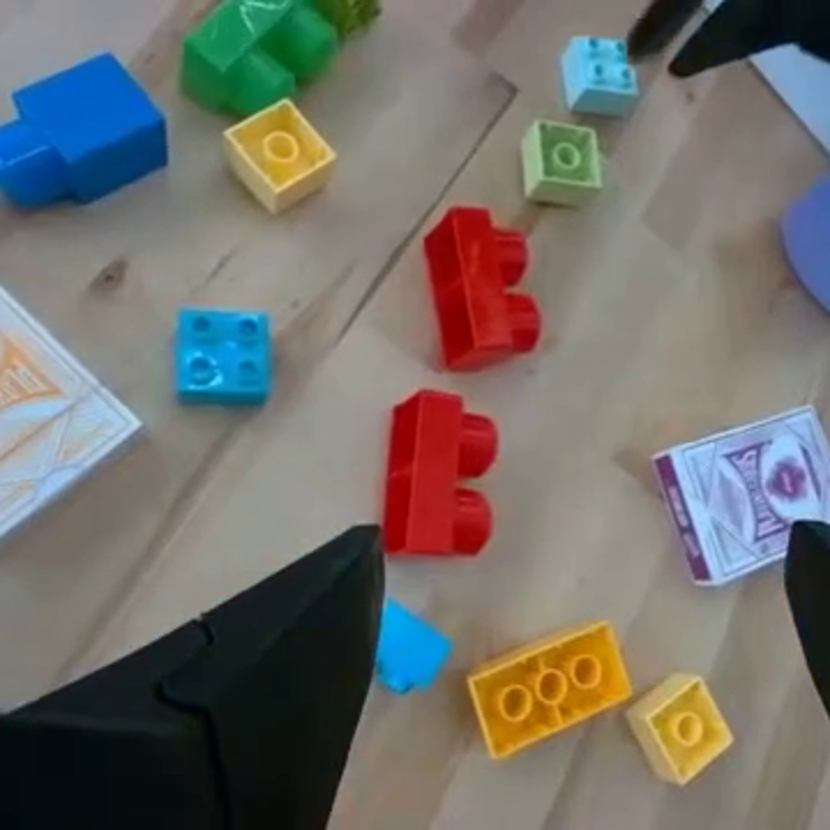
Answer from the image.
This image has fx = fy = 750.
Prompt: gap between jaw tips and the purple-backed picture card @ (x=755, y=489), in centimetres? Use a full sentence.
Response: The Euclidean distance from the gripper fingertips to the purple-backed picture card @ (x=755, y=489) is 26.6 cm.

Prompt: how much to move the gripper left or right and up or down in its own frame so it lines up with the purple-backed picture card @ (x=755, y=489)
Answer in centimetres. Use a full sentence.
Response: In gripper coordinates, pointing the fingers straight at the purple-backed picture card @ (x=755, y=489) calls for a shift of 10.0 cm right and 9.6 cm down.

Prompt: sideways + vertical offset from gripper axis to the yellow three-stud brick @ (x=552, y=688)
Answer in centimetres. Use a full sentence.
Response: To line the gripper up with the yellow three-stud brick @ (x=552, y=688) in its own frame, it should move 0.1 cm right and 14.5 cm down.

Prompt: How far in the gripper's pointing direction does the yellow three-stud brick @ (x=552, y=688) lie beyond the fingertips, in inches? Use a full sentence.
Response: Counting only the direction the gripper points, the yellow three-stud brick @ (x=552, y=688) is ahead of the jaw tips by 5.8 in.

